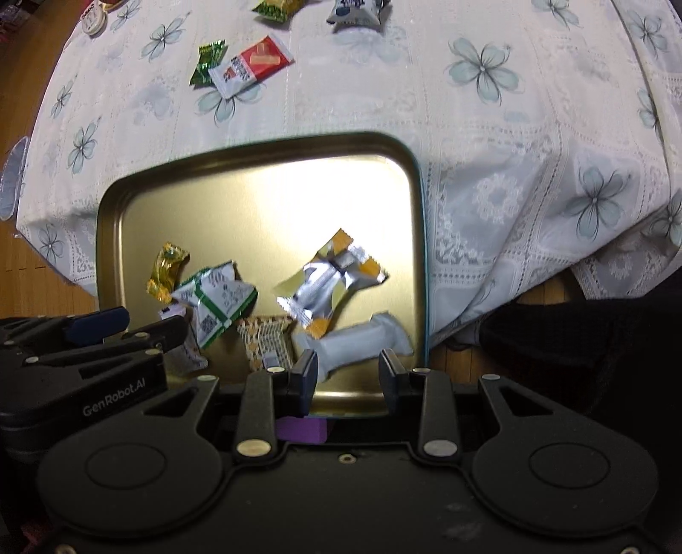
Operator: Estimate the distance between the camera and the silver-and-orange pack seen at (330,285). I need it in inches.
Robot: 9.2
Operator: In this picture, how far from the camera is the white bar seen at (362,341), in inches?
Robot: 8.9
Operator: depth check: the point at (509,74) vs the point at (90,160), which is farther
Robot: point at (90,160)
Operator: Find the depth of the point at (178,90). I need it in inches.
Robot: 10.7
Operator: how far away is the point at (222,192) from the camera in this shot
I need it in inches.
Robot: 10.3
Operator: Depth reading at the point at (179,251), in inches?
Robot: 10.4
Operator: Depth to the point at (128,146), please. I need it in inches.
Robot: 11.1
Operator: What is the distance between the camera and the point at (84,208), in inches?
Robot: 11.6
